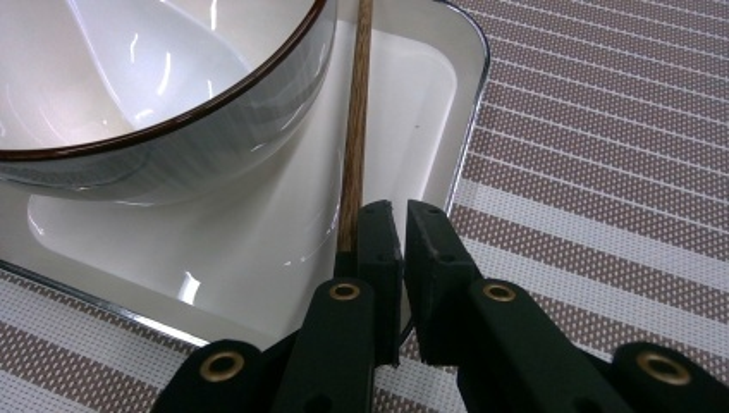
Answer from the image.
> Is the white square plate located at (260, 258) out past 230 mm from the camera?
No.
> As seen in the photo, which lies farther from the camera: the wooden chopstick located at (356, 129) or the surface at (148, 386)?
The wooden chopstick located at (356, 129) is farther.
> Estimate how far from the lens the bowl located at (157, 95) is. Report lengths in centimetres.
That's 12 cm.
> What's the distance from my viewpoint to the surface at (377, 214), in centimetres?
It's about 9 cm away.
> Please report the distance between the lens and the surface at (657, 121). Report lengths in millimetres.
Maybe 155 mm.
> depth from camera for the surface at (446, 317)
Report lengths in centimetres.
Around 8 cm.
